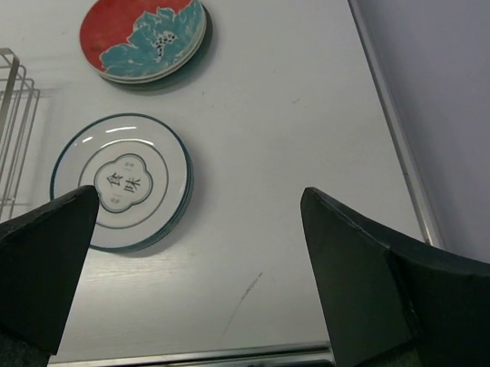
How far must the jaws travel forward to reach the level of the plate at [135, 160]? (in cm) 24.9 centimetres
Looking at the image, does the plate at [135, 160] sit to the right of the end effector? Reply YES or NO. NO
